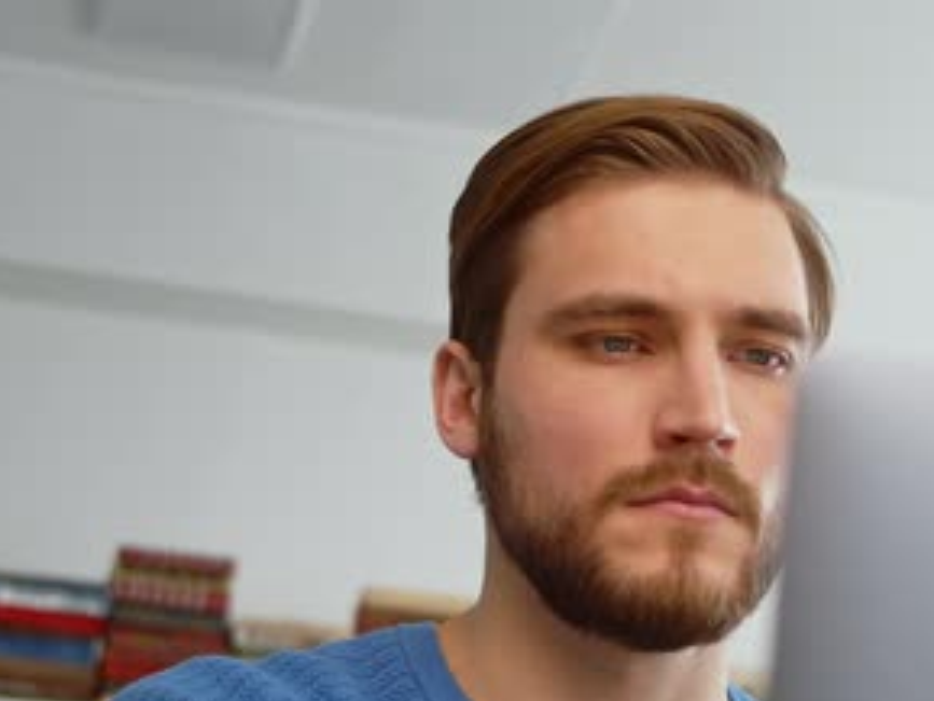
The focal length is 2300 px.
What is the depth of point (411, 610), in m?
3.943
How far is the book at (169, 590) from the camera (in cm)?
397.7
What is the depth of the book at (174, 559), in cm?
400.0
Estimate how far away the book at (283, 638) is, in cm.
403.9
